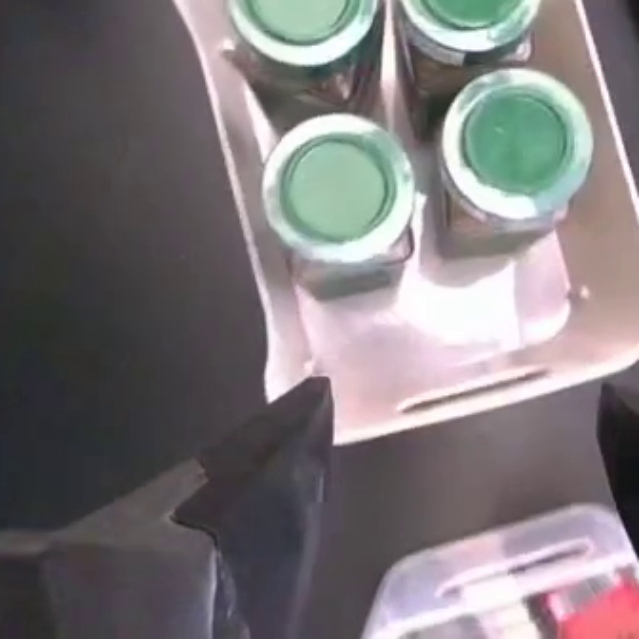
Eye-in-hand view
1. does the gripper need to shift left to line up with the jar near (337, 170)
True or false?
True
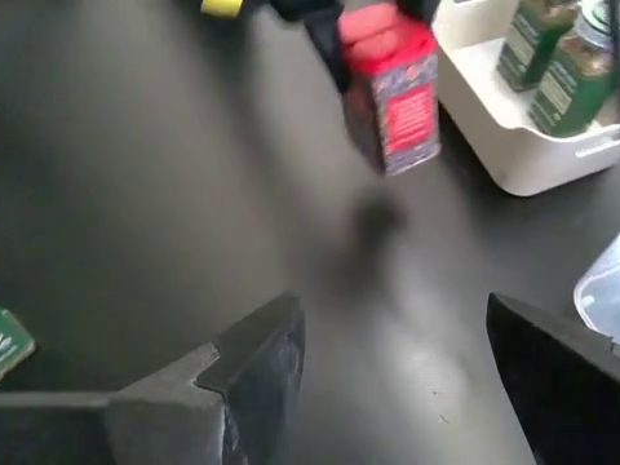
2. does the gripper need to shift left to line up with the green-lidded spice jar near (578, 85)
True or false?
False
